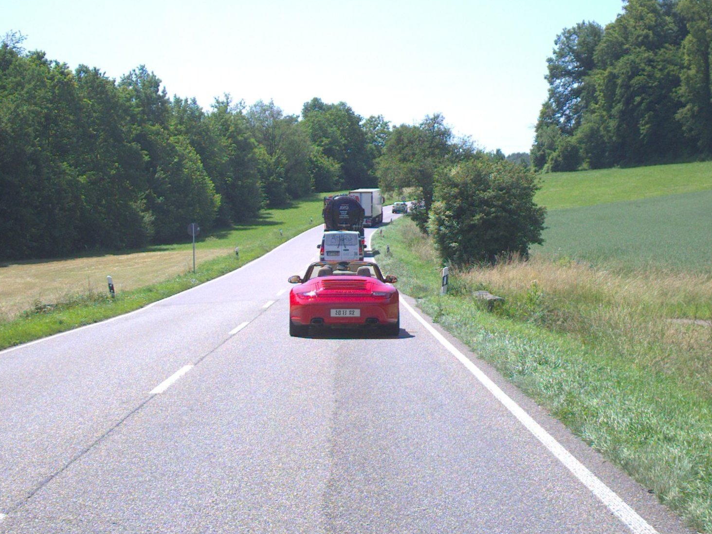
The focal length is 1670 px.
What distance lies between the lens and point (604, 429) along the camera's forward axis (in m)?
13.6

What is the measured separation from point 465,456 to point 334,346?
13.3 m

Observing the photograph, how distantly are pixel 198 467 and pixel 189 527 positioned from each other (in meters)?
2.45

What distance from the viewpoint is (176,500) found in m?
10.3

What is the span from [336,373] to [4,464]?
827 centimetres

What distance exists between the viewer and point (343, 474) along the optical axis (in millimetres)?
11573

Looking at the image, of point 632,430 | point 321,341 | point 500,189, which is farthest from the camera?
point 500,189

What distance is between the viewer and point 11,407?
56.0ft

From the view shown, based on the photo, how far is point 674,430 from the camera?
45.6 ft

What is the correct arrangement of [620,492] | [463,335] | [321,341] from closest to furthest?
[620,492]
[321,341]
[463,335]

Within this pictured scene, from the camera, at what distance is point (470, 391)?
1827 cm

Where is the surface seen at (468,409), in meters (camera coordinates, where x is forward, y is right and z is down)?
(16.03, 1.08, 1.36)

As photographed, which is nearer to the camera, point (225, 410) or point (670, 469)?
point (670, 469)

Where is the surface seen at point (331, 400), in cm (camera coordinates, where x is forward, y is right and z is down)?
(1696, -25, 135)

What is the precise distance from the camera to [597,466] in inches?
469

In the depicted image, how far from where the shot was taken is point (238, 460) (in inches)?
484

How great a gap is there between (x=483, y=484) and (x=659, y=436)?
193 cm

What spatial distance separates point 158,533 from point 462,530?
1.69 metres

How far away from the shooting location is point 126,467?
1186 centimetres

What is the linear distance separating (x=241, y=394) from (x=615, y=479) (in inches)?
287

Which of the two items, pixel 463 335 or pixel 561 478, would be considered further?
pixel 463 335

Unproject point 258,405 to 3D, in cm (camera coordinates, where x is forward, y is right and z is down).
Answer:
(1653, -96, 137)

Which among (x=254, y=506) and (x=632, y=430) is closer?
(x=254, y=506)
